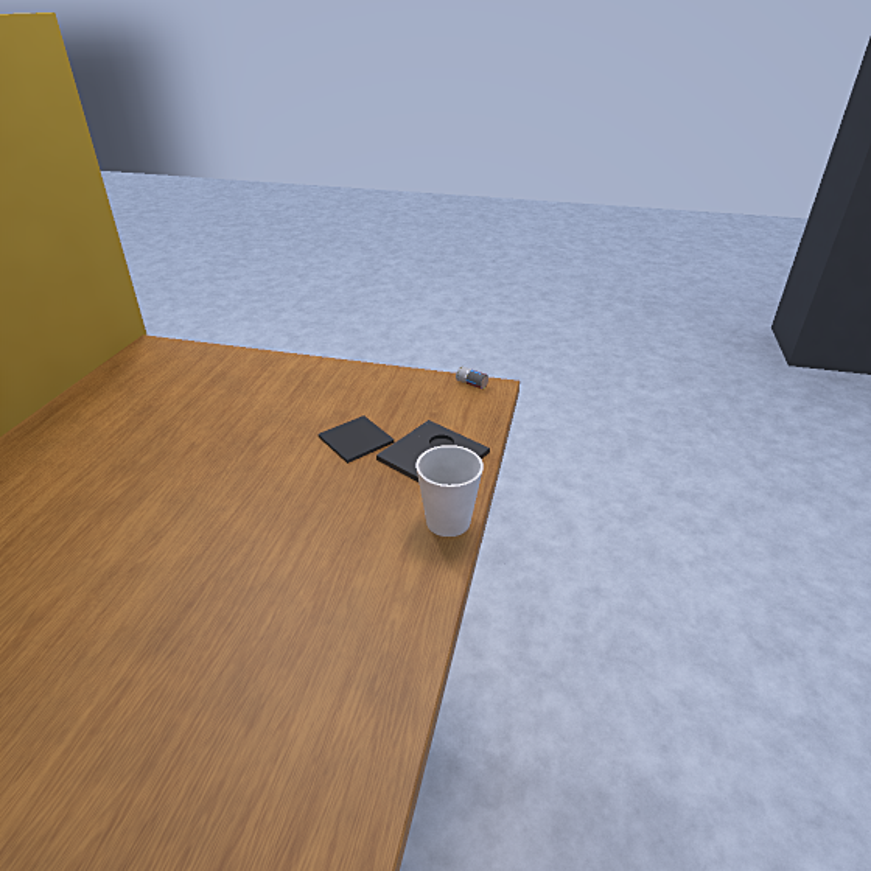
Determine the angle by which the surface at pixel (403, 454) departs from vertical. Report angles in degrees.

90°

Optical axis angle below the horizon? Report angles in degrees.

35°

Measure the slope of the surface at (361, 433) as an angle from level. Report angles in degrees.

0°

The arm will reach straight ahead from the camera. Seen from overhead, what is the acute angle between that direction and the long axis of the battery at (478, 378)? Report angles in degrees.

55°

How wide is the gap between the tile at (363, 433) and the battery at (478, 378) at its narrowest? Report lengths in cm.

18 centimeters

